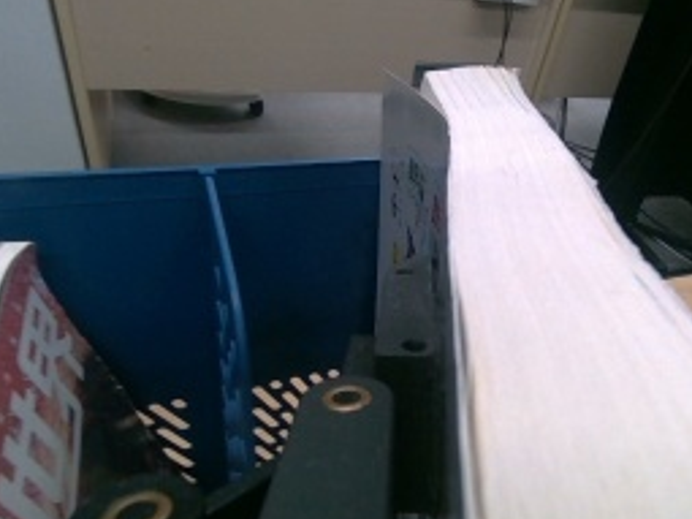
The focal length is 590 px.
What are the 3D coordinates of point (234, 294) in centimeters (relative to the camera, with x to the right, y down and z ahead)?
(-3.2, 1.1, 18.1)

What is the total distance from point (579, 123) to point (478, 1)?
74.6cm

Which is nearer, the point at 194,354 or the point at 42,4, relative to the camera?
the point at 194,354

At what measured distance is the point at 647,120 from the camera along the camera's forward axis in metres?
1.44

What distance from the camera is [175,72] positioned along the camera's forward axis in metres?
1.41

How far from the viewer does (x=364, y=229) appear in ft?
0.89

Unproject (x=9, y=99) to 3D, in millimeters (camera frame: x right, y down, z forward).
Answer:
(-700, -337, 1351)

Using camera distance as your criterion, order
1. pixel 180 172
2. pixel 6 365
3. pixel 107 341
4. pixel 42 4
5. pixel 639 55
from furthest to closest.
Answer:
pixel 639 55 → pixel 42 4 → pixel 107 341 → pixel 180 172 → pixel 6 365

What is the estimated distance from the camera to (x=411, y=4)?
1416 mm

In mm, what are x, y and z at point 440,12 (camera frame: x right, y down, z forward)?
(238, -611, 1447)

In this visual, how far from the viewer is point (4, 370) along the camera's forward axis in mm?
180

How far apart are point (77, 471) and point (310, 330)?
127mm

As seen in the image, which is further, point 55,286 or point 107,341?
point 107,341

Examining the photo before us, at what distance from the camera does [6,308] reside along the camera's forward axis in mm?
193

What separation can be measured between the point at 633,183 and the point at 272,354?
5.015 ft

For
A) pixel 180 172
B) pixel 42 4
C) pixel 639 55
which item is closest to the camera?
pixel 180 172

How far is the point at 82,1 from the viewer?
1273mm

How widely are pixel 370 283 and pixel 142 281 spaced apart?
102 mm

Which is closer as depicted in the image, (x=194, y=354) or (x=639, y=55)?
(x=194, y=354)

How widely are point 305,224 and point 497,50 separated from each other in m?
1.47

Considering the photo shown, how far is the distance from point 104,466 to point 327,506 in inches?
7.88

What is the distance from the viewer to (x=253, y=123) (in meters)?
2.01

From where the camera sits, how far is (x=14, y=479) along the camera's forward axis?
168 millimetres
